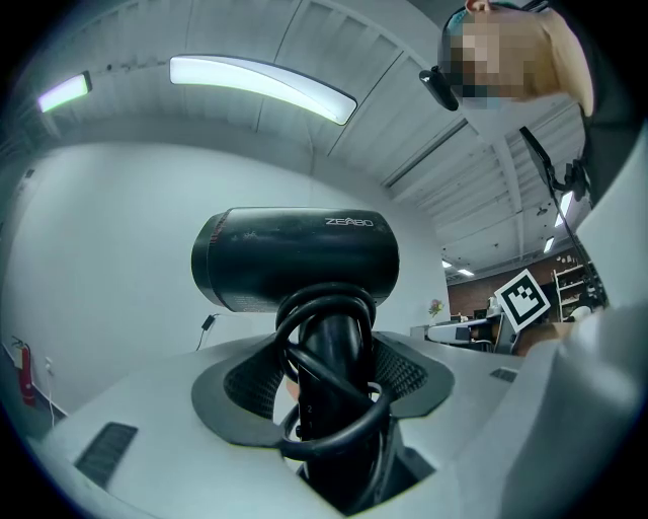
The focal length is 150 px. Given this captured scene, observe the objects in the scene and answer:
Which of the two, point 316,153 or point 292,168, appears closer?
point 292,168

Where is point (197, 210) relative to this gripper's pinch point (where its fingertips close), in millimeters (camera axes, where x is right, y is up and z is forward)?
(-721, 334, 589)

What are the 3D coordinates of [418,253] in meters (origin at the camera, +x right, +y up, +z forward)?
(1.089, 0.070, 1.610)

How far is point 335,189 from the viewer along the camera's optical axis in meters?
1.260

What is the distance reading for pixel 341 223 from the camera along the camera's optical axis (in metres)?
0.105

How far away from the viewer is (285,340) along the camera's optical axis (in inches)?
3.65

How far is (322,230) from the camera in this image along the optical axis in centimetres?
10.2

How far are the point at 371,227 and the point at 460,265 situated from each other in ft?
20.288

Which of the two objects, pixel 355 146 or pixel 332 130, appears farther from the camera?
pixel 355 146

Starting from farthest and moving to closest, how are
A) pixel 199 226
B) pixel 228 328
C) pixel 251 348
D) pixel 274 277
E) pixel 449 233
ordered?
pixel 449 233, pixel 199 226, pixel 228 328, pixel 274 277, pixel 251 348

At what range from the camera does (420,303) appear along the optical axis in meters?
1.364

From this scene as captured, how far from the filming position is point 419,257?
5.233 feet

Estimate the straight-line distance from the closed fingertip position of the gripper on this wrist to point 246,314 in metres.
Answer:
0.737

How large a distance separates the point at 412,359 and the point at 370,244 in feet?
0.243

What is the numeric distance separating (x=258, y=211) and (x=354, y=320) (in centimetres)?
10.5

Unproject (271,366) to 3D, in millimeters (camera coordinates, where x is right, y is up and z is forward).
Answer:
(-35, -71, 87)

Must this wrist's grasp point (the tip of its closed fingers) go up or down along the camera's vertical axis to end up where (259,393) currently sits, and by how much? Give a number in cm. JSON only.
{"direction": "down", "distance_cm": 2.8}

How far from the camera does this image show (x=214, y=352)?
68mm

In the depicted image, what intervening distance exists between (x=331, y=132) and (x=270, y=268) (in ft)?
5.063

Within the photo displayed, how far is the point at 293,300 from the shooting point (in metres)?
0.098

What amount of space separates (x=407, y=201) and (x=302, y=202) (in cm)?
162.1

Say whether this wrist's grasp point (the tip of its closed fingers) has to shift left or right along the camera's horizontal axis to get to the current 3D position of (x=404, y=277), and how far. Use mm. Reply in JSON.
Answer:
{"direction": "right", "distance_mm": 745}

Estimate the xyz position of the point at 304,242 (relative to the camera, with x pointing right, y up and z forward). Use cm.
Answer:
(-1.3, 1.1, 10.0)

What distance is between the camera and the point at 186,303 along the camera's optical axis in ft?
1.863

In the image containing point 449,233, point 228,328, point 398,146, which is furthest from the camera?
point 449,233

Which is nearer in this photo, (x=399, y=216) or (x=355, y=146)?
(x=355, y=146)

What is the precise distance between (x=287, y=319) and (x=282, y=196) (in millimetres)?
1046
